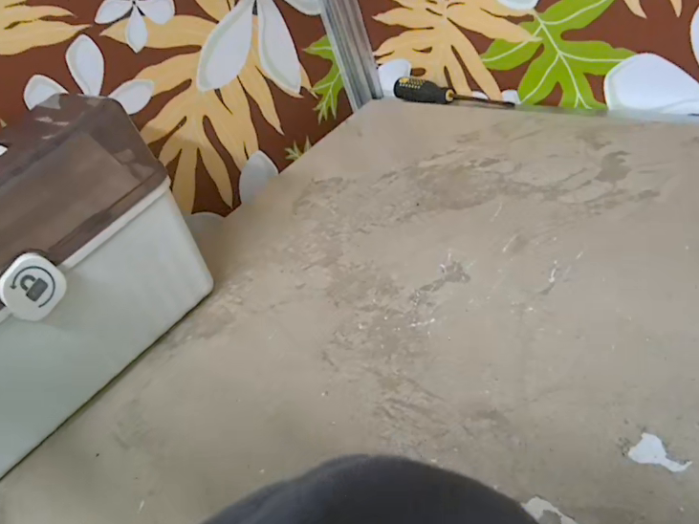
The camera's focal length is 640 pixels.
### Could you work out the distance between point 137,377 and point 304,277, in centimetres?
19.1 centimetres

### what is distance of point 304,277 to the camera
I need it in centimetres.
65.0 centimetres

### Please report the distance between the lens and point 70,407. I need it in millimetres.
591 millimetres

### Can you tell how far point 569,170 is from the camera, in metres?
0.635 metres

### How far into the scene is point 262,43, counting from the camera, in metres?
0.865 metres

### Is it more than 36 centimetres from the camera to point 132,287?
yes

